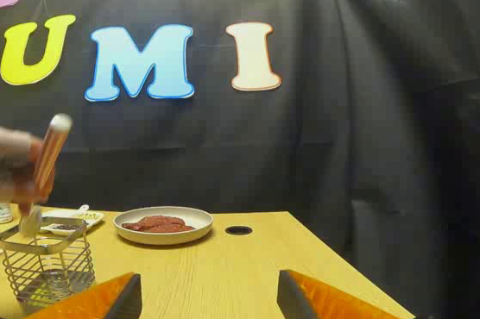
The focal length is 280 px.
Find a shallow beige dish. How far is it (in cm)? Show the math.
Pixel: (196, 217)
Opposite edges: (115, 225), (211, 225)
Span in pixels = 211 - 115 = 96 px
True span: about 20.0 cm
Distance = focal length * true span / span in pixels = 280 * 20.0 / 96 = 58.3 cm
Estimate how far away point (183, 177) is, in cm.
85.6
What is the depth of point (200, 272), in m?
0.367
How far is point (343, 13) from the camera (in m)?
0.828
